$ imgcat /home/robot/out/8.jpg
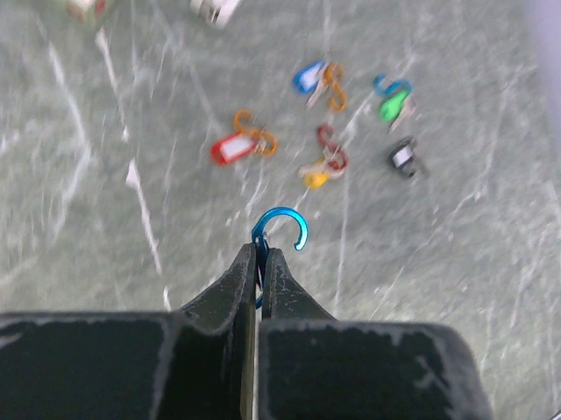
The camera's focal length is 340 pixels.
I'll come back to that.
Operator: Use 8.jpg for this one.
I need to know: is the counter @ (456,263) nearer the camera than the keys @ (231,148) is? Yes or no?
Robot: no
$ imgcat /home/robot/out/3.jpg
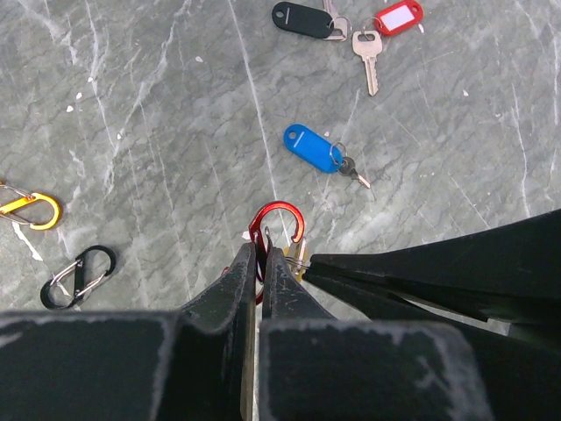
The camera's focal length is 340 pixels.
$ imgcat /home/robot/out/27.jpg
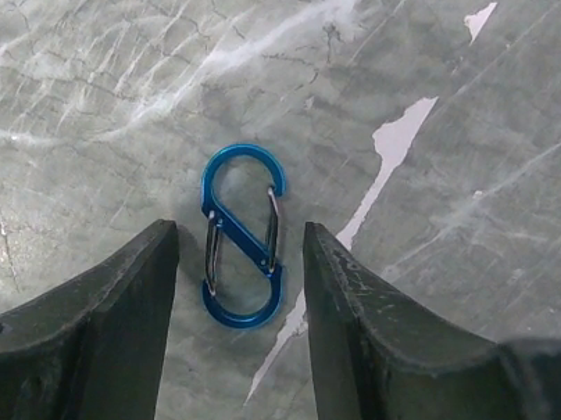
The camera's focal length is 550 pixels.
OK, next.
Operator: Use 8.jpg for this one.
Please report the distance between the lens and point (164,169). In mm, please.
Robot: 304
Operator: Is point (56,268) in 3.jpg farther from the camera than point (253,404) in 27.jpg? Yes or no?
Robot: yes
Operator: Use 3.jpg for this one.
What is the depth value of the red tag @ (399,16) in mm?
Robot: 279
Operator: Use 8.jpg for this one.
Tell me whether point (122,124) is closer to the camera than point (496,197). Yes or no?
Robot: yes
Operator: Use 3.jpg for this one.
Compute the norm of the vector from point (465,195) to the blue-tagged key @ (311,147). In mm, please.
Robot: 140
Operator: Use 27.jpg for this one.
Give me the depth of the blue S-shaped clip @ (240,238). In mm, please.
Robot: 150
